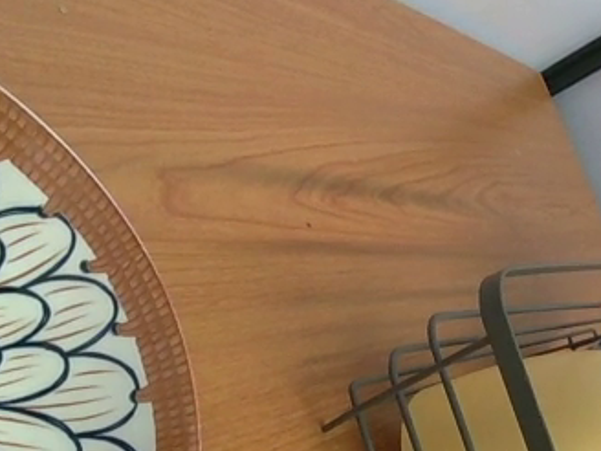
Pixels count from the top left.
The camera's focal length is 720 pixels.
[request] Guess how far point (288, 76) is from the lens. (Unit: millimetres) A rough figure will do. Number only.
[reply] 456
[request] i need the depth for point (512, 88)
(Unit: millimetres) A rough figure will do. Number only.
[reply] 792
[request] For this photo, is point (65, 358) or point (491, 417) closer to the camera?
[reply] point (65, 358)
[request] Say the depth of point (493, 125). (Unit: millimetres) A rough figure will do. Number only.
[reply] 700
[request] Say the depth of point (41, 149). (Unit: millimetres) A rough figure will do. Number only.
[reply] 224
